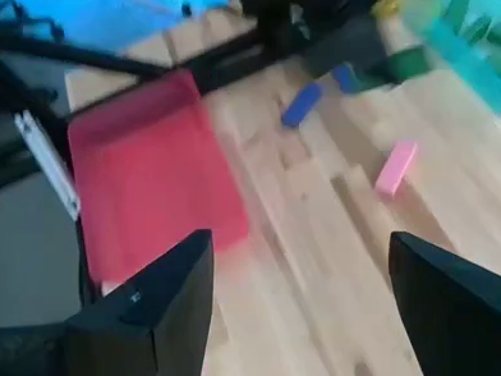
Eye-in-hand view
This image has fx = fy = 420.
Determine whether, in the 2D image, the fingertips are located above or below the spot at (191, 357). The fingertips appear above the spot at (191, 357) in the 2D image.
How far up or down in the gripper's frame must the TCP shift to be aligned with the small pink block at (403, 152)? Move 100 mm down.
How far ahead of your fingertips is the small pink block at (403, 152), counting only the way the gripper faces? 404 mm along the approach axis.
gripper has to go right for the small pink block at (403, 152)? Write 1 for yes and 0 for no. 1
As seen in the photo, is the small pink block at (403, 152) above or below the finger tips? The small pink block at (403, 152) appears above the finger tips in the photo.
